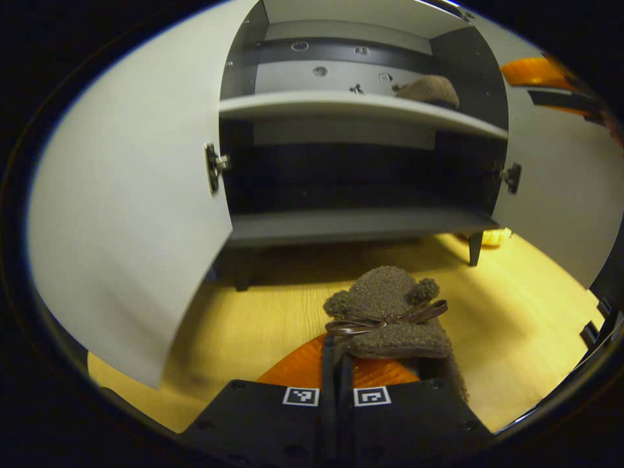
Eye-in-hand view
In this image, the depth of point (257, 143) is roughly 47.2 cm.
Between point (164, 271) and point (294, 368), the object deeper in the scene is point (164, 271).
In the depth comparison of point (448, 142) and point (309, 359), the closer one is point (309, 359).
From the camera's viewpoint, the farther of point (372, 364) and point (391, 119) is point (391, 119).
From point (257, 143) to point (372, 364) it is 54.1 cm.
